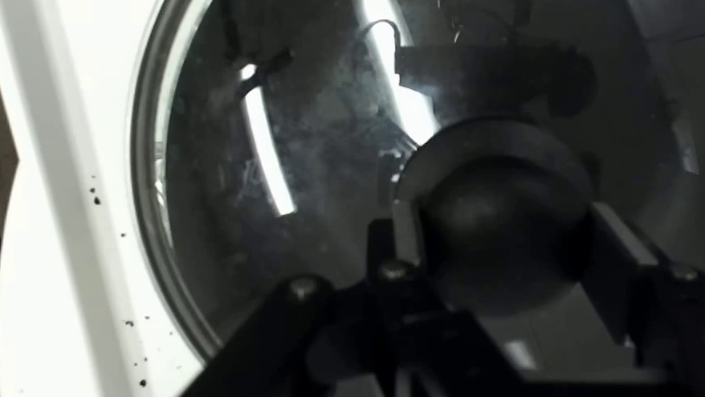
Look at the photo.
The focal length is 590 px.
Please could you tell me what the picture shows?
It shows a close view of a dark, reflective round surface with a grey rim next to a speckled white area, with black gripper parts in the foreground.

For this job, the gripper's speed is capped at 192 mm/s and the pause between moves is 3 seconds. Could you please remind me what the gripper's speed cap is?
The gripper's speed is capped at 192 mm/s.

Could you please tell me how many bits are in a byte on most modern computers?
Eight bits

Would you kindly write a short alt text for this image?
Black gripper parts in front of a shiny, dark round panel set beside a white surface.

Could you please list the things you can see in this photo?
A dark, glossy round panel with a grey rim, a white surface with black specks, and black gripper parts are in view.

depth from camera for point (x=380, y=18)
The camera is 20.2 cm from point (x=380, y=18).

